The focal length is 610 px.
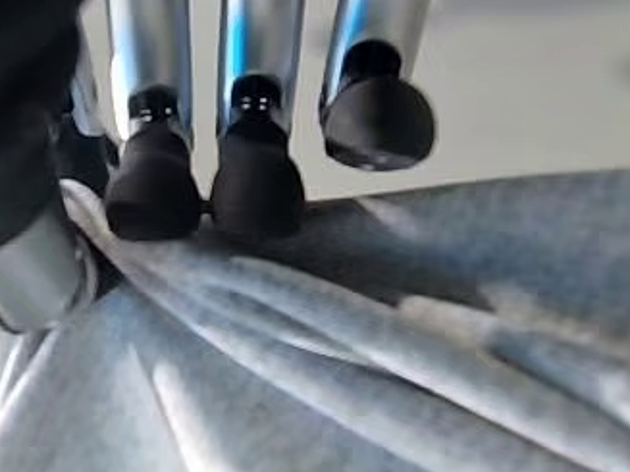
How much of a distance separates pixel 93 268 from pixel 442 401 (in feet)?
0.23

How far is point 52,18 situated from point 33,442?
9.0 centimetres

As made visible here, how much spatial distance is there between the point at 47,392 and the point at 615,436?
9.9 cm

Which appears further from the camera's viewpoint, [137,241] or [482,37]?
[482,37]

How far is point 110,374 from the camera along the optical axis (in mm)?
119

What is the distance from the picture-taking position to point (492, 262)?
0.382ft

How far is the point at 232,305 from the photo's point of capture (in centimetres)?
11.3

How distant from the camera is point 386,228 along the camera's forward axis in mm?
118

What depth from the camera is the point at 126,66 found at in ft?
0.41

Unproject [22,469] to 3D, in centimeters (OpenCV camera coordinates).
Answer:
(-5.7, 4.6, 11.2)

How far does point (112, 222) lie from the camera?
0.11 metres

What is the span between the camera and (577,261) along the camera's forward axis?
0.12 metres

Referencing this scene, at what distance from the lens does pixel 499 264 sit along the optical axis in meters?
0.12

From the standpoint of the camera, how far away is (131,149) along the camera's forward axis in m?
0.12

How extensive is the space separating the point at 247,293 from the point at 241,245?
0.036 feet

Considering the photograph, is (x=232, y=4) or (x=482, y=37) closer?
(x=232, y=4)

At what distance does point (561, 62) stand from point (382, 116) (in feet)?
1.30

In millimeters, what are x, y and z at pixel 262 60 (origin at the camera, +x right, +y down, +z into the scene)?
(-11, -38, 132)

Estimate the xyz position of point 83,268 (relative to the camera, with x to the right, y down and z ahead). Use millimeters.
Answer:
(-45, 6, 113)

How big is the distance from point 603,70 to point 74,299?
436mm
